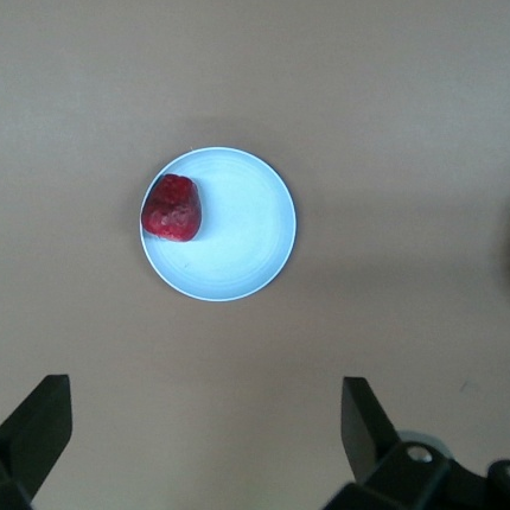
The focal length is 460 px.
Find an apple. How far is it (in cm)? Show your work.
Location: (171, 209)
Endpoints: (164, 237), (185, 177)
Span in pixels = sqrt((185 - 164)^2 + (237 - 177)^2) = 64 px
Physical span ≈ 7.4 cm
Distance from the camera = focal length * physical span / span in pixels = 460 * 7.4 / 64 = 53.2 cm
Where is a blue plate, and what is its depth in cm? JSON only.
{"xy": [238, 231], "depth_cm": 60.9}
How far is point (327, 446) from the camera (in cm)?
67.3
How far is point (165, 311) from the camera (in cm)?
63.1
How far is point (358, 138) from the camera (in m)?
0.603
